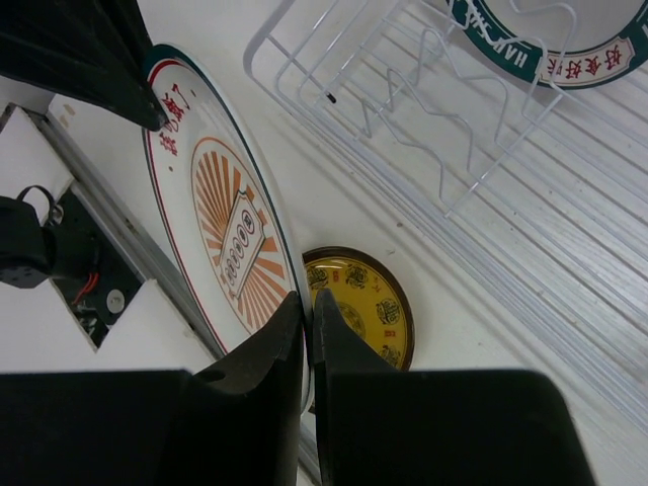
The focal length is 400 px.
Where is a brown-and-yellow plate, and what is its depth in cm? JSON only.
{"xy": [372, 301], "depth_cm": 35.5}
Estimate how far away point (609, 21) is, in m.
0.25
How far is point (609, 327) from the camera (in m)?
0.30
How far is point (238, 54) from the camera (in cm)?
46.0
